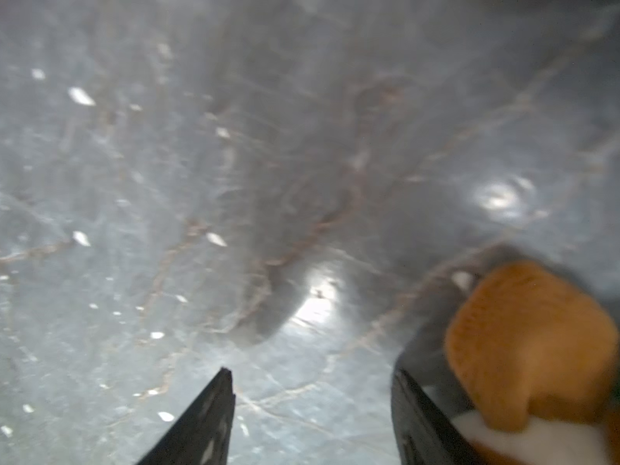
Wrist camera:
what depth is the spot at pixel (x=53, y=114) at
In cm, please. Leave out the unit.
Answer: 8.4
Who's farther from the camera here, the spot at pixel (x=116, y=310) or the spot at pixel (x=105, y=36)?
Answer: spot at pixel (x=116, y=310)
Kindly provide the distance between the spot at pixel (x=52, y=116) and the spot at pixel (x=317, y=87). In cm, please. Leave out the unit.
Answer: 8.6
